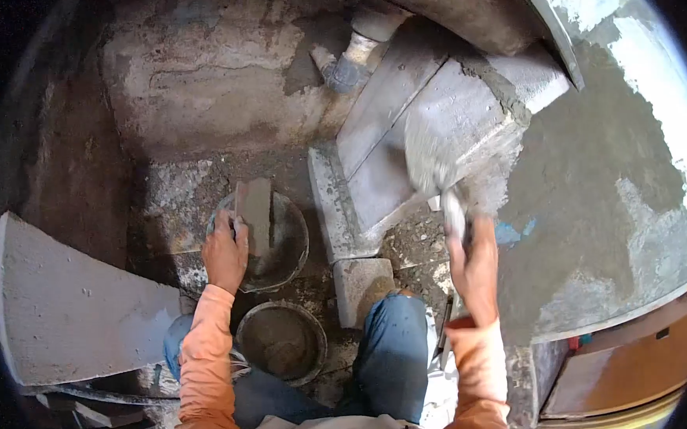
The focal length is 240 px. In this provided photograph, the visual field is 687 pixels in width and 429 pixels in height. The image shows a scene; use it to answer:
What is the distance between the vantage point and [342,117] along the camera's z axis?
0.826 m

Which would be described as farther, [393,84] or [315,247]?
[315,247]

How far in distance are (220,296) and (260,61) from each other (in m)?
0.570

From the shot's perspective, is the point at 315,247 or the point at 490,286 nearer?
the point at 490,286

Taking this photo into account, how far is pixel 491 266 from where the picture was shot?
0.288 m

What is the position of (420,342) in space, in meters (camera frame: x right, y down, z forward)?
(0.179, 0.297, 0.489)

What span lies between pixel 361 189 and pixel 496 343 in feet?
1.926

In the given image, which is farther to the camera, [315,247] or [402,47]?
[315,247]

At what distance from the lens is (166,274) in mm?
607

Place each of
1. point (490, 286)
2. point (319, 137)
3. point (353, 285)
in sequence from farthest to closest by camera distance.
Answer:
point (319, 137) → point (353, 285) → point (490, 286)

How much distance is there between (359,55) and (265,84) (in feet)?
1.162

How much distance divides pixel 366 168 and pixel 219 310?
56.7 cm

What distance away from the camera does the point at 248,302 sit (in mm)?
703

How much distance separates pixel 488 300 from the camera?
11.11 inches

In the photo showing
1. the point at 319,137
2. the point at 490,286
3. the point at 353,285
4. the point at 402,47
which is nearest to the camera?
the point at 490,286

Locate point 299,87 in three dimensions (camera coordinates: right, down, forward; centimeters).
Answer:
(-13.5, -38.3, 64.8)

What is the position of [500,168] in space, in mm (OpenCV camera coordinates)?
(810, -251, 1054)

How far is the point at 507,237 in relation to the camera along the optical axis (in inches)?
39.64

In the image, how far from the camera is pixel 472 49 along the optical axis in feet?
1.145

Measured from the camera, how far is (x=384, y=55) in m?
0.593

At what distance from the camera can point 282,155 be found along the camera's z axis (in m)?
0.908

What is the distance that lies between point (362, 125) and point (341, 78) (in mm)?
339

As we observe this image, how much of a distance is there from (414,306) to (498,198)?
0.879 metres
